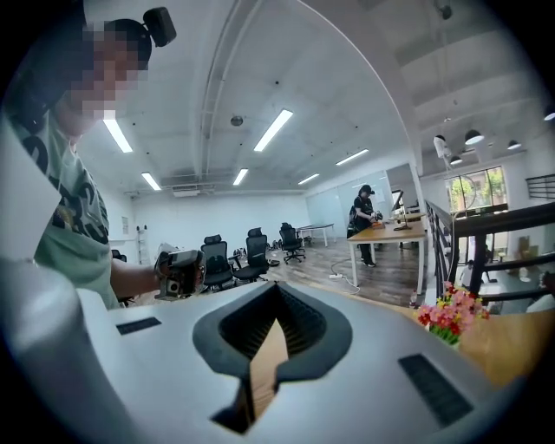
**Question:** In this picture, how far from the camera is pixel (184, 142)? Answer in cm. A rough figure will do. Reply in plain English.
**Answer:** The estimated depth of pixel (184, 142) from the camera is 262 centimetres.

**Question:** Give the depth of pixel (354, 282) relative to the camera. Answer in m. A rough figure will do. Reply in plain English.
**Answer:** The z-distance from the camera to pixel (354, 282) is 1.76 metres.

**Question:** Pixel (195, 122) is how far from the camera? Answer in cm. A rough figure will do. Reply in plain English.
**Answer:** From the viewpoint of this photo, pixel (195, 122) is 202 centimetres away.

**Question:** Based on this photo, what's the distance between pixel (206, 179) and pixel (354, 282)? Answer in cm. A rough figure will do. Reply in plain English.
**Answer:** distance from pixel (206, 179) to pixel (354, 282) is roughly 573 centimetres

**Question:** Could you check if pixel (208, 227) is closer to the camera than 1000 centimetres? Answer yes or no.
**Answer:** Yes

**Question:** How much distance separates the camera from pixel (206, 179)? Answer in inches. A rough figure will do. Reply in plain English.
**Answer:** Looking through the camera, pixel (206, 179) is about 190 inches away.

